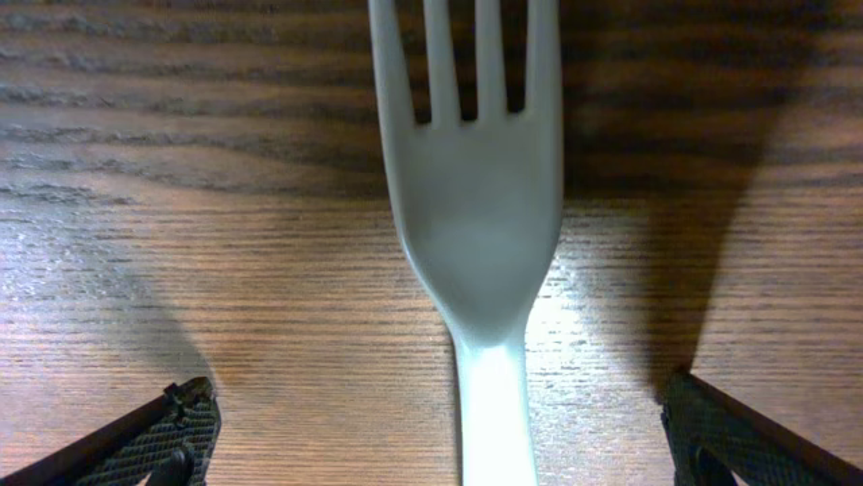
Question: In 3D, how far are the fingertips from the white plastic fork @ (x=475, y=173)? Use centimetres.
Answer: 5.5 cm

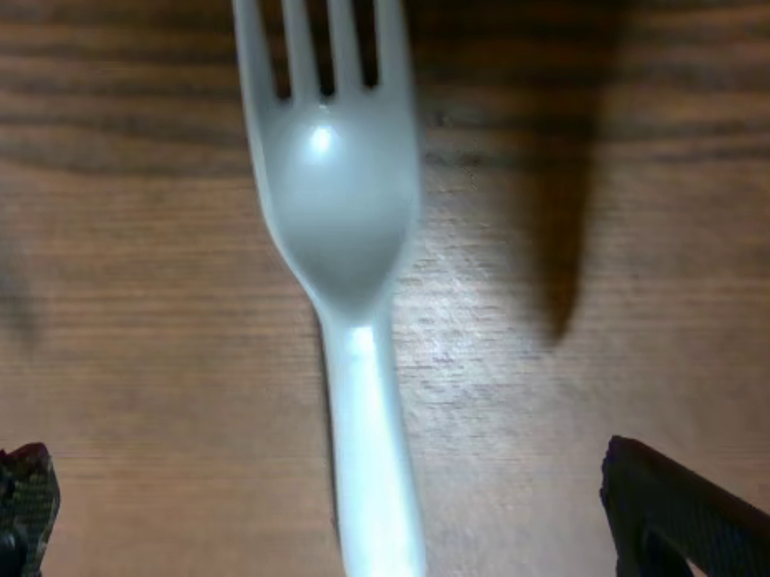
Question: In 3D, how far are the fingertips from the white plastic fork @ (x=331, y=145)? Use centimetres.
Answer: 5.6 cm

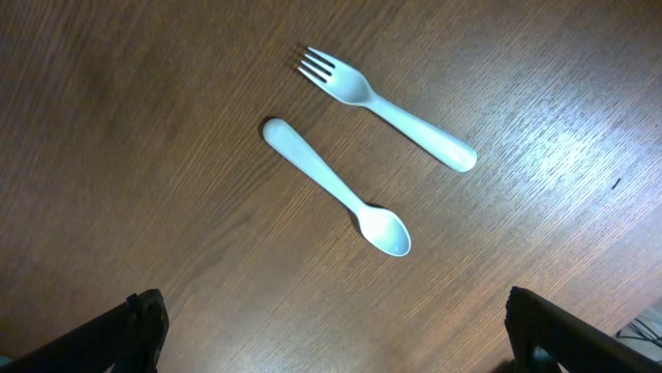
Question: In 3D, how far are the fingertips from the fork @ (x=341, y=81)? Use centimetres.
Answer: 19.3 cm

